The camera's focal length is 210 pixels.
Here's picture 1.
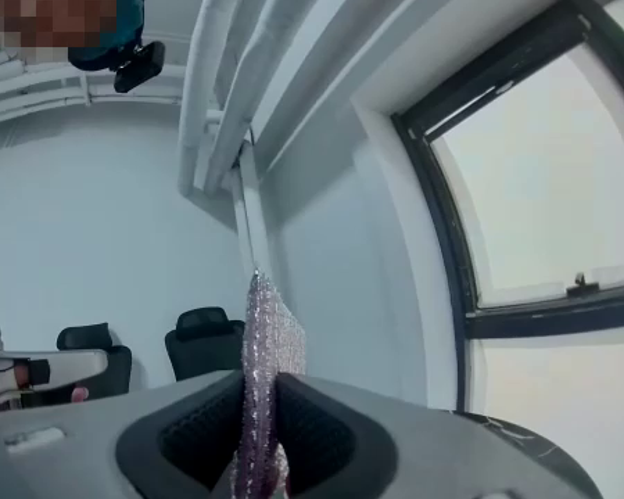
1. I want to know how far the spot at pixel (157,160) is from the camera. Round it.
131 centimetres
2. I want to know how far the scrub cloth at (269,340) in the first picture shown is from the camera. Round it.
10 centimetres
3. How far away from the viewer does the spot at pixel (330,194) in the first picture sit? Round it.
91 centimetres
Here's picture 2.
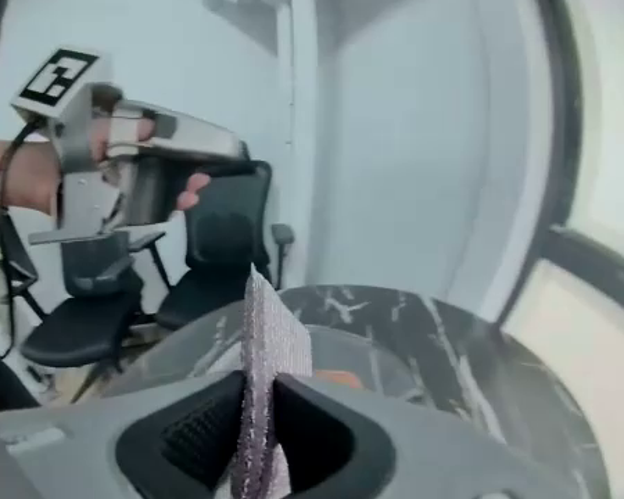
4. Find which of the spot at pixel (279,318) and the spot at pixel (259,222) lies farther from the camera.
the spot at pixel (259,222)
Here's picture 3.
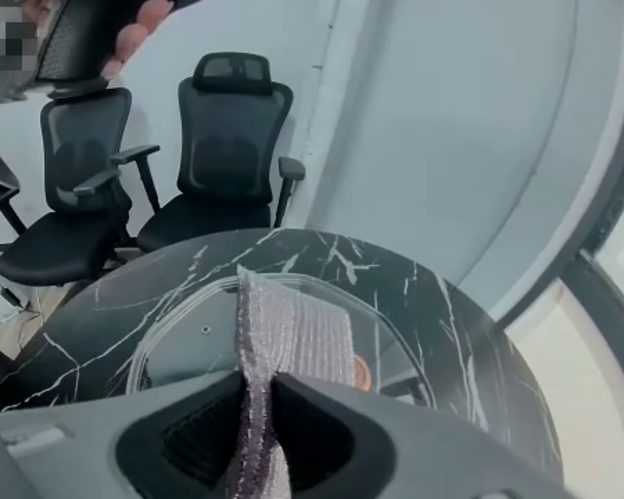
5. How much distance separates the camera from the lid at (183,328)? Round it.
18 centimetres
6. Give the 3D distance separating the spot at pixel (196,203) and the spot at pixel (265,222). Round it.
36 centimetres
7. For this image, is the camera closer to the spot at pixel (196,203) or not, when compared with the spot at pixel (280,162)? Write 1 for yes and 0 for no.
0
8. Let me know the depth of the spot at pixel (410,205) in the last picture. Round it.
63 centimetres
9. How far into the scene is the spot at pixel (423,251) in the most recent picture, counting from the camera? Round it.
60 centimetres
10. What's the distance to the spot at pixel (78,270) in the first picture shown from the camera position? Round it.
79 centimetres
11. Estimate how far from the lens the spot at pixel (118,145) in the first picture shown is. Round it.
113 centimetres
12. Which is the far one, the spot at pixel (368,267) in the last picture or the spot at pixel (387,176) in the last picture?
the spot at pixel (387,176) in the last picture
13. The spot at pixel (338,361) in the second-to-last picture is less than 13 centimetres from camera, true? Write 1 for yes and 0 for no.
0
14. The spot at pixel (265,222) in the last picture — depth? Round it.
91 centimetres
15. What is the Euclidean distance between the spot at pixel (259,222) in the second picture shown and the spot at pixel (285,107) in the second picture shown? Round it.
58 centimetres
